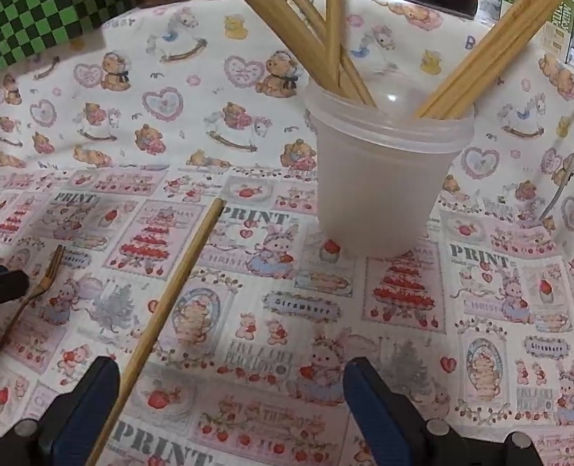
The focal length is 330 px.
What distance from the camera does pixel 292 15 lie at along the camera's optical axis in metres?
0.12

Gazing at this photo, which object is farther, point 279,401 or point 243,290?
point 243,290

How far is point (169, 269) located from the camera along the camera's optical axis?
0.655ft

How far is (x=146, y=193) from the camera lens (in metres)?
0.26

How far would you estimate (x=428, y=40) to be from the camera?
6.83 inches

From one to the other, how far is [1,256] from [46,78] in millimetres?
169

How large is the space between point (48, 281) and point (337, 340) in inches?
8.04

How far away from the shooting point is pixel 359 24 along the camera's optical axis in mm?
177

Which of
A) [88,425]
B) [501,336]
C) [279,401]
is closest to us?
[88,425]

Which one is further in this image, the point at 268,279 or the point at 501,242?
the point at 501,242

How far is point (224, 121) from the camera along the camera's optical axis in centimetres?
24.6

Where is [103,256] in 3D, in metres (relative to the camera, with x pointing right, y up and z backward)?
(-0.131, -0.015, -0.207)

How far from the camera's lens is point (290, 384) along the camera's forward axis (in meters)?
0.15

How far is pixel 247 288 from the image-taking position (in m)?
0.19

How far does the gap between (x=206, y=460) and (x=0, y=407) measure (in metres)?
0.14

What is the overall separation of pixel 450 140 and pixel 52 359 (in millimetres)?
249

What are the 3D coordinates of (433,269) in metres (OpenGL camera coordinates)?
(0.099, -0.021, -0.202)
